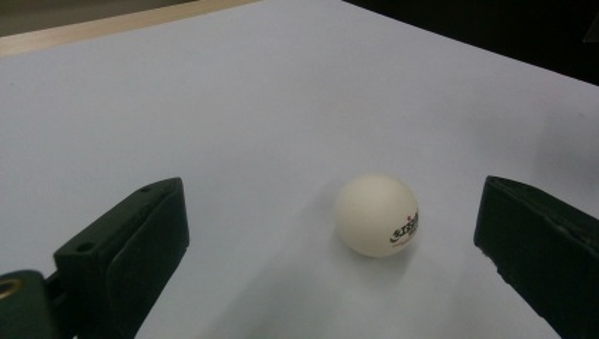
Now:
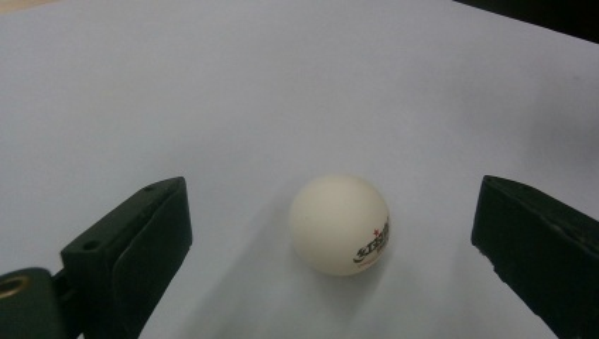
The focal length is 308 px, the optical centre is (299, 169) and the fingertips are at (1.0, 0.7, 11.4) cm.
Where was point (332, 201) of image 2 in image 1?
[373, 191]
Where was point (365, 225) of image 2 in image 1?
[400, 211]
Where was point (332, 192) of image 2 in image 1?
[373, 185]
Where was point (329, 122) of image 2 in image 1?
[361, 139]
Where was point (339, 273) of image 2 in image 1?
[376, 254]
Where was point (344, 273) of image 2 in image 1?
[379, 254]
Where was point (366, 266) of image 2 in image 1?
[399, 247]
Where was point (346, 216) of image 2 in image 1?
[385, 204]
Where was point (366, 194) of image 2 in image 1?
[400, 188]
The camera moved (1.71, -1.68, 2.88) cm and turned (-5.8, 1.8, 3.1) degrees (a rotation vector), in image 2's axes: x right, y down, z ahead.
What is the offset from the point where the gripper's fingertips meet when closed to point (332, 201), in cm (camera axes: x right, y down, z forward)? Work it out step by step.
Match in image 1: (373, 191)
Lens distortion: small
Corrected for the turn = (373, 191) rotated by (5.8, -1.8, -3.1) degrees = (363, 156)
Disparity in y = 156 - 201 = -45 px
Pixels from centre = 156 - 169 = -13 px
Depth = (focal length * move down - pixels from centre * move ahead) / disparity = (308 * (-1.68) - (-13) * 2.88) / (-45) = (-517.44 - (-37.44)) / (-45) = -480 / (-45) = 10.7 cm
Right of the camera = (x - centre x) * depth / focal length = (332 - 299) * 10.7 / 308 = 1.1 cm
Down from the camera = (y - centre y) * depth / focal length = (201 - 169) * 10.7 / 308 = 1.1 cm
From the fingertips = (right, down, depth) - fingertips = (1.1, 1.1, 10.7) - (1.0, 0.7, 11.4) = (0.1, 0.4, -0.7) cm
Between the fingers? yes
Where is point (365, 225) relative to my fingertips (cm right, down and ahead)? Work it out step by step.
Match in image 1: (400, 211)
Lens distortion: small
Corrected for the turn = (400, 211) rotated by (5.8, -1.8, -3.1) degrees = (390, 174)
Disparity in y = 174 - 225 = -51 px
Pixels from centre = 174 - 169 = 5 px
Depth = (focal length * move down - pixels from centre * move ahead) / disparity = (308 * (-1.68) - 5 * 2.88) / (-51) = (-517.44 - 14.4) / (-51) = -531.84 / (-51) = 10.4 cm
Right of the camera = (x - centre x) * depth / focal length = (365 - 299) * 10.4 / 308 = 2.2 cm
Down from the camera = (y - centre y) * depth / focal length = (225 - 169) * 10.4 / 308 = 1.9 cm
From the fingertips = (right, down, depth) - fingertips = (2.2, 1.9, 10.4) - (1.0, 0.7, 11.4) = (1.2, 1.2, -1.0) cm
Between the fingers? yes
